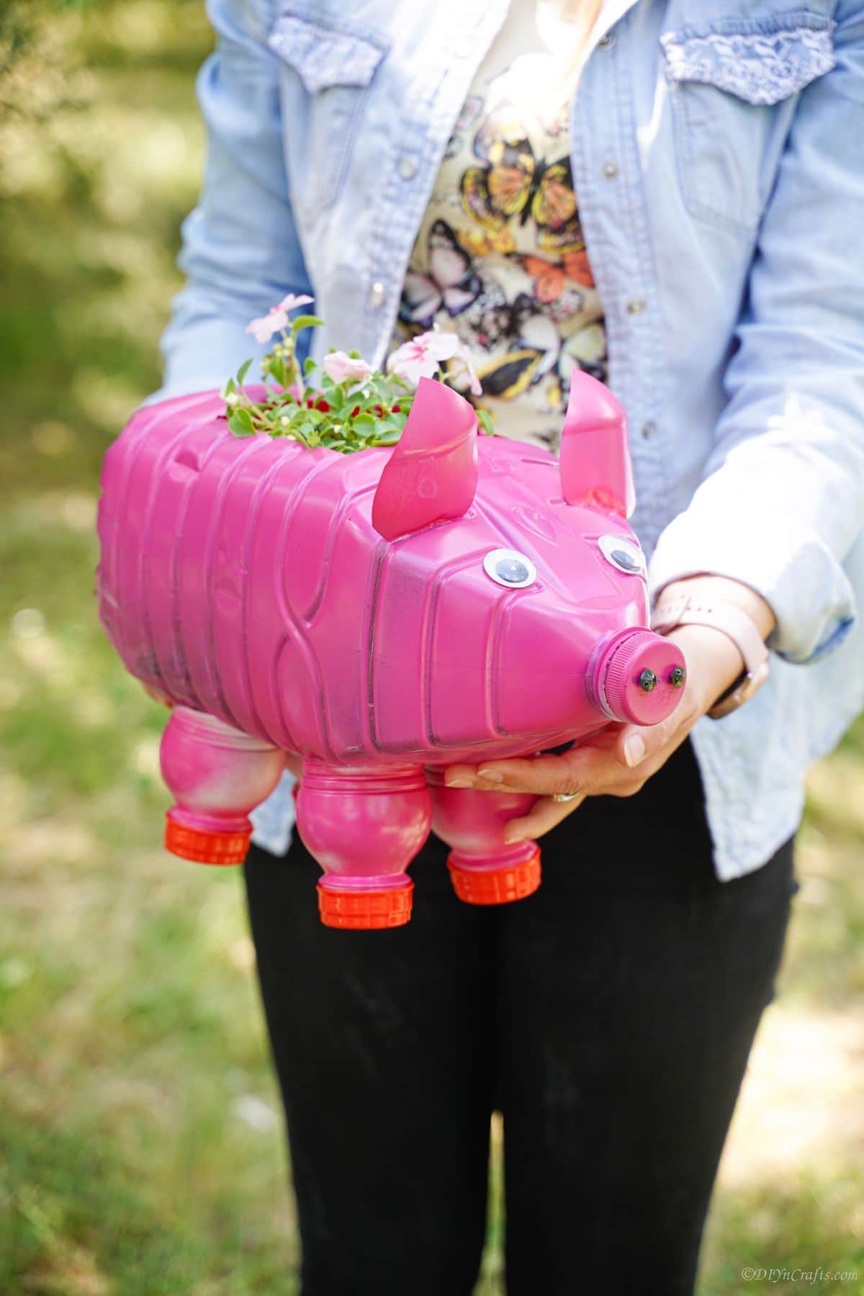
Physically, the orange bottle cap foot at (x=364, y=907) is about 41mm in length.
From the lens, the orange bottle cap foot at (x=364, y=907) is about 878mm away.
